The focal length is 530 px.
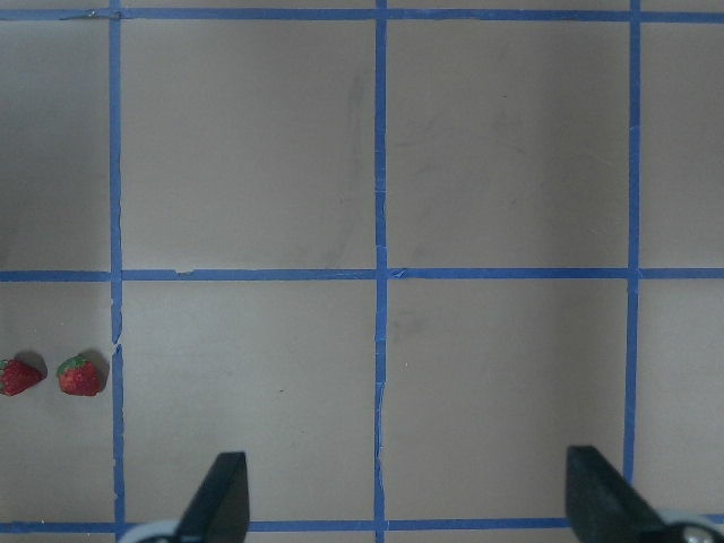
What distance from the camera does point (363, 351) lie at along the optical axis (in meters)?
0.493

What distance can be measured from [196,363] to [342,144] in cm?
24.5

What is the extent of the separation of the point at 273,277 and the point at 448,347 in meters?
0.177

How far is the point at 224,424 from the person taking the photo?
0.492 metres

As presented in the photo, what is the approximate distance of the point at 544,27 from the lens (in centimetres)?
48.4

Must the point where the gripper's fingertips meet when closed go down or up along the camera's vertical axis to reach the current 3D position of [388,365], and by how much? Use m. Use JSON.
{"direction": "down", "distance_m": 0.029}

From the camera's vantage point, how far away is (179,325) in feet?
1.600

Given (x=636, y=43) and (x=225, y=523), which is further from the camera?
(x=636, y=43)

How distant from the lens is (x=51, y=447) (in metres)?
0.489

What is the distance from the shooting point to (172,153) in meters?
0.481

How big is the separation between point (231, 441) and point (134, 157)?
0.913 ft

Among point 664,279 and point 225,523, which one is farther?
point 664,279

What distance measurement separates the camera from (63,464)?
1.606 ft

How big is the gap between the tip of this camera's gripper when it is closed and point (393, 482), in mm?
366

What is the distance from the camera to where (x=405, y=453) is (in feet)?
1.633

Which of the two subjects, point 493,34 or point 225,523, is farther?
point 493,34

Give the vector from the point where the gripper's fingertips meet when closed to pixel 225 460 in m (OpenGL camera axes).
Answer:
(-0.049, 0.008, 0.022)

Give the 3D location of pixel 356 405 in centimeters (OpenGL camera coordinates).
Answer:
(-0.6, -12.5, -49.5)

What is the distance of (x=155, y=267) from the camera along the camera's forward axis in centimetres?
48.5

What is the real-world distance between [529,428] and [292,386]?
0.751ft

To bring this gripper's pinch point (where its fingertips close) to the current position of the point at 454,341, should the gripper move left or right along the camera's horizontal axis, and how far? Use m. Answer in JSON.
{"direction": "right", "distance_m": 0.073}

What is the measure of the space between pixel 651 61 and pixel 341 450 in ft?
1.530

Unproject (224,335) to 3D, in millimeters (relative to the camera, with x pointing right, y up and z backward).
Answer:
(-129, -58, -489)

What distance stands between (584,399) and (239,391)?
0.327 m

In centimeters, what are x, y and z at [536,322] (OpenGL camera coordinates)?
(16.4, -4.7, -49.6)
